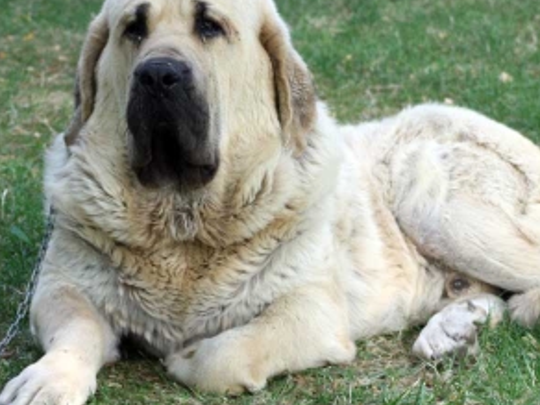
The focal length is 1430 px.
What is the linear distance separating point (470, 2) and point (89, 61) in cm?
474

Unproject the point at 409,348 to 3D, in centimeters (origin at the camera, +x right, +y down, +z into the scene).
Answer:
(47, 49, 478)

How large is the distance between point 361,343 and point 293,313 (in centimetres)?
43

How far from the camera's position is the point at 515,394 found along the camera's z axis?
14.0ft

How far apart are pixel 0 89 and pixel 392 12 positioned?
2571 mm

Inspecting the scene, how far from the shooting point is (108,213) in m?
4.41

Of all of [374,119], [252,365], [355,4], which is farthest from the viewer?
[355,4]

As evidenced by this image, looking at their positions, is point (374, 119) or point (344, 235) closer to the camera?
point (344, 235)

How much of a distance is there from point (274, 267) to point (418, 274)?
2.38 ft

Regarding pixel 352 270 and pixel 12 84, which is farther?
pixel 12 84

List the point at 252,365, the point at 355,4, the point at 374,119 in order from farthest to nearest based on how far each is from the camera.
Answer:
the point at 355,4 → the point at 374,119 → the point at 252,365

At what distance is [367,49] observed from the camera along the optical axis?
801 cm

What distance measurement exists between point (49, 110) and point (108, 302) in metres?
2.88

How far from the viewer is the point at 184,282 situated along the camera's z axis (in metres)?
4.45

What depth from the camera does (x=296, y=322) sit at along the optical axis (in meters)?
4.45

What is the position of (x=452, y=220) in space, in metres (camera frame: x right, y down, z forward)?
(0.64, 0.07, 5.04)

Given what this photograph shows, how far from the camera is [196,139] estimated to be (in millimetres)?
4218

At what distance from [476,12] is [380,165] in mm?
3589

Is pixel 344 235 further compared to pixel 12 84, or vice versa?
pixel 12 84

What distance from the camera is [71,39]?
8.29 metres

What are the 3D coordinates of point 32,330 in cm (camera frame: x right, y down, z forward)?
(-74, 40, 447)

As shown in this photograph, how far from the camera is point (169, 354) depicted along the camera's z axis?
4.50 m

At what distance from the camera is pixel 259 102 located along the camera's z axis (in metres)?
4.49
